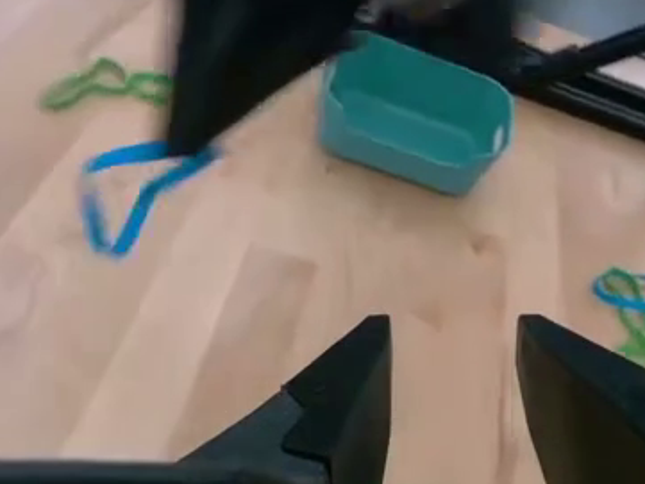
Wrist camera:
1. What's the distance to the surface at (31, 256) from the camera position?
About 0.374m from the camera.
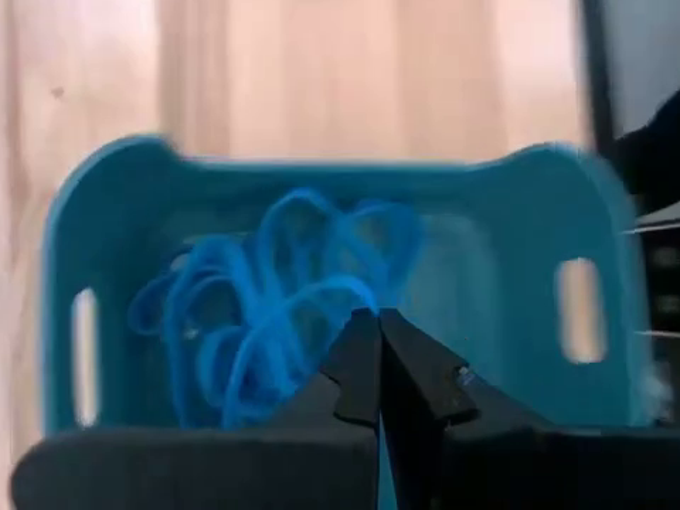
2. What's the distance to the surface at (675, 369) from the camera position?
About 0.183m from the camera.
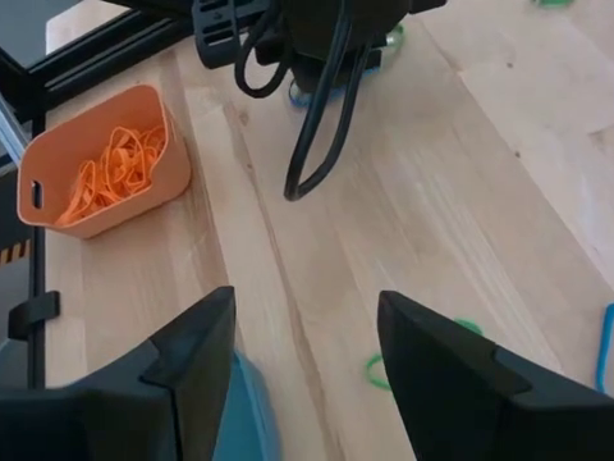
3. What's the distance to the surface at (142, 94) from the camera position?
About 0.371m from the camera.
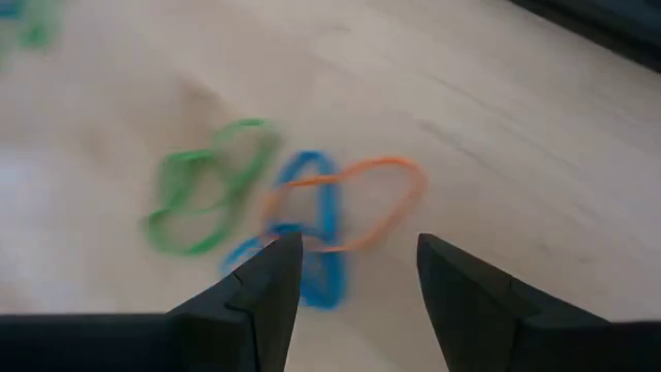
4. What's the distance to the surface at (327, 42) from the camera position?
About 0.168m from the camera.
